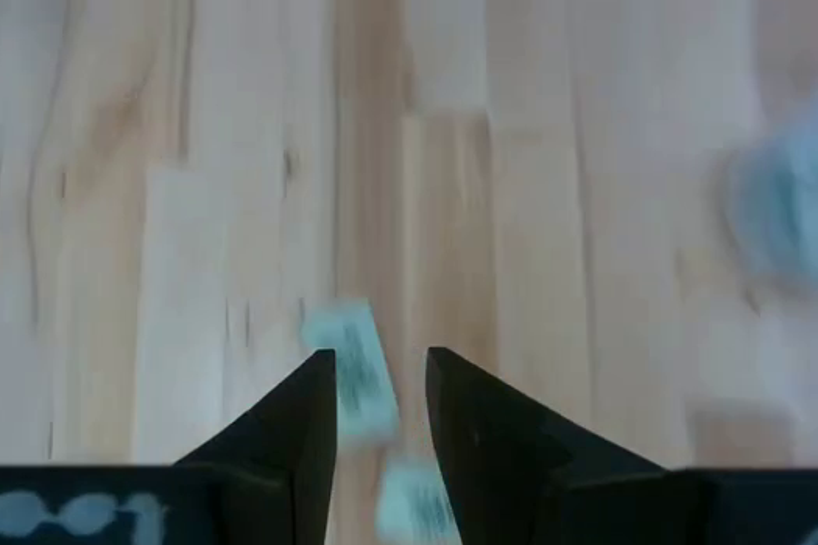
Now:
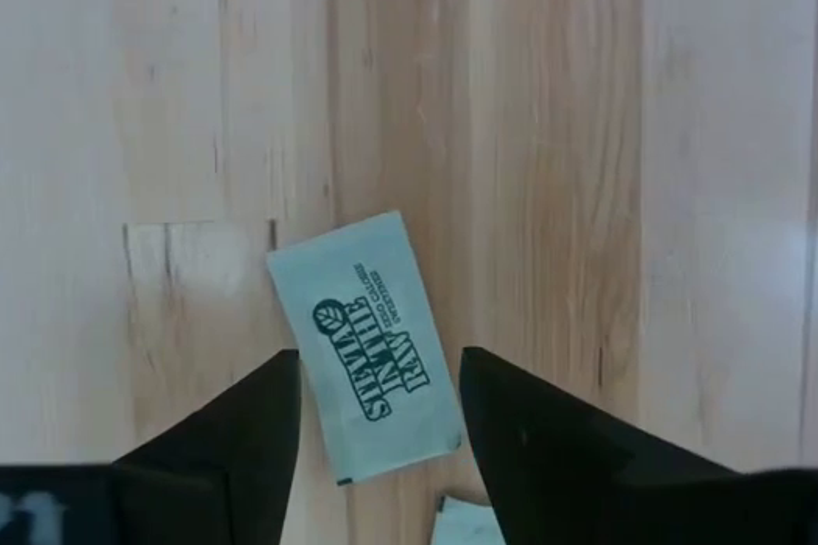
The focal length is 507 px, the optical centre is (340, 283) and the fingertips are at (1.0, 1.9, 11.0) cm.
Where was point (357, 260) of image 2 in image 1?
[346, 328]
